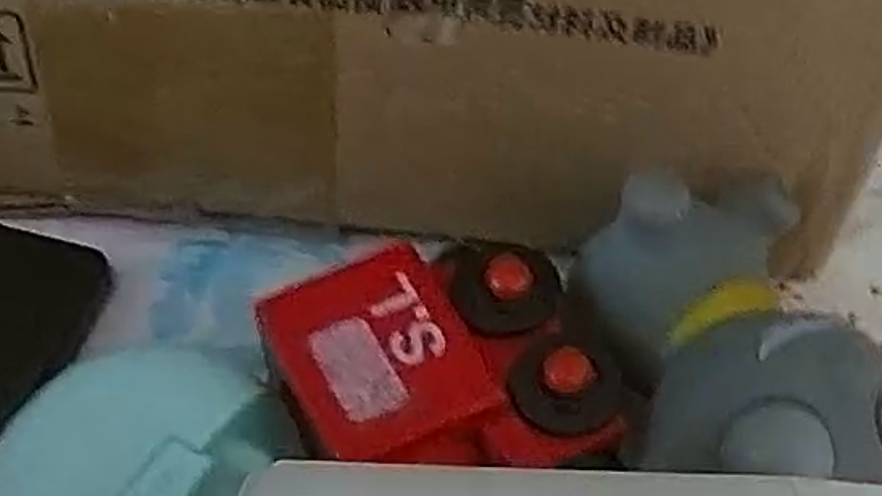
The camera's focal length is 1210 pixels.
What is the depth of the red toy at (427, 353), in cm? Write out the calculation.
Physical span ≈ 5.5 cm
Edges: (266, 351), (611, 357)
Span in the image = √((611 - 266)² + (357 - 351)²) = 345 px
Distance from the camera = focal length × physical span / span in the image = 1210 × 5.5 / 345 = 19.3 cm
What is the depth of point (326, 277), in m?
0.195
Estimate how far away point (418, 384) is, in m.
0.187
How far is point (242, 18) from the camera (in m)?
0.185
